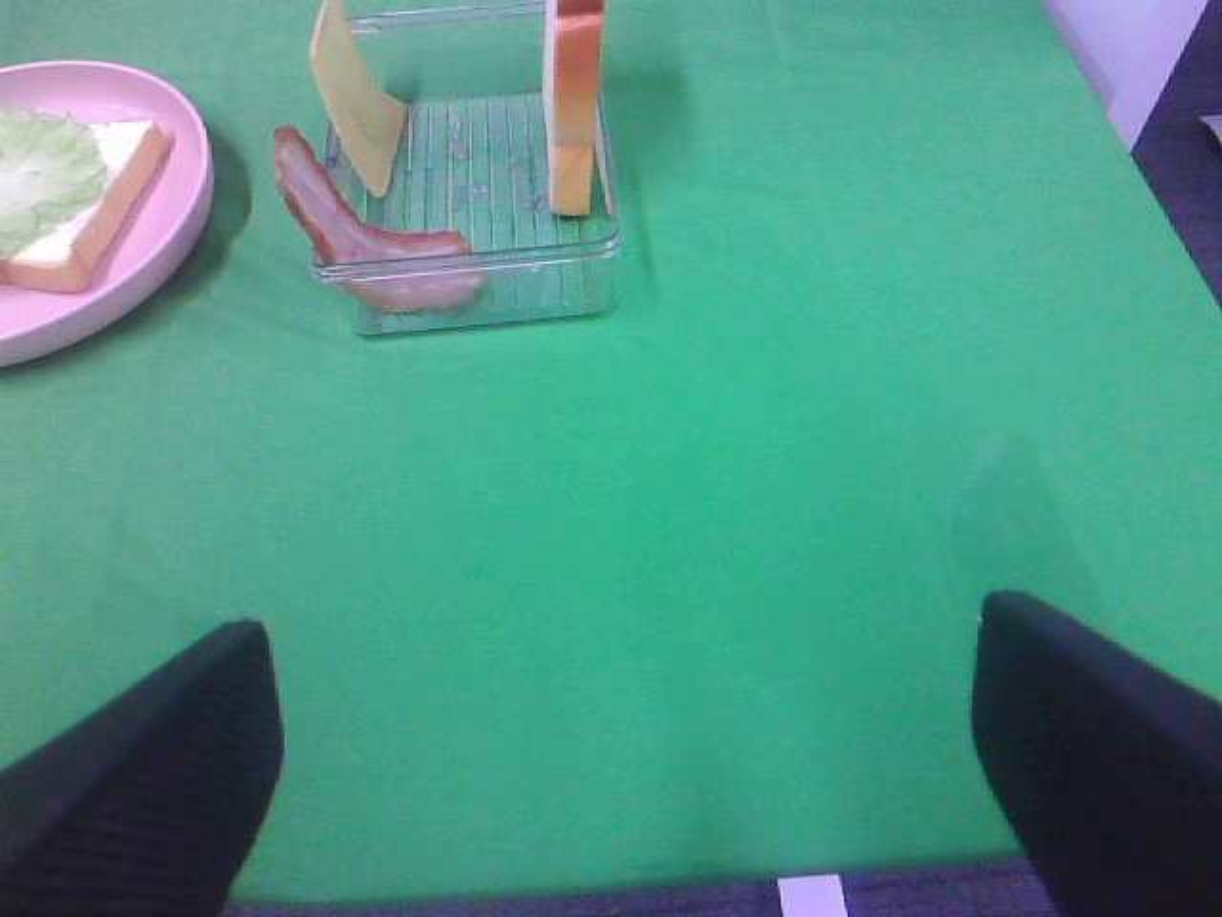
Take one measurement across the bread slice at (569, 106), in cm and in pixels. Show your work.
Real span ≈ 2.4 cm
Edges: (544, 105), (595, 108)
Span in pixels = √((595 − 544)² + (108 − 105)²) = 51 px
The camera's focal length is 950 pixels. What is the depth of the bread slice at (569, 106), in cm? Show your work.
Distance = focal length × real span / span in pixels = 950 × 2.4 / 51 = 44.7 cm
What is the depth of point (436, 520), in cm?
38.2
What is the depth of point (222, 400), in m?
0.421
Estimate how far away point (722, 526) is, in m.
0.376
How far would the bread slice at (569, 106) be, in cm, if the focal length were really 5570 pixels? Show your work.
Distance = focal length × real span / span in pixels = 5570 × 2.4 / 51 = 262.1 cm
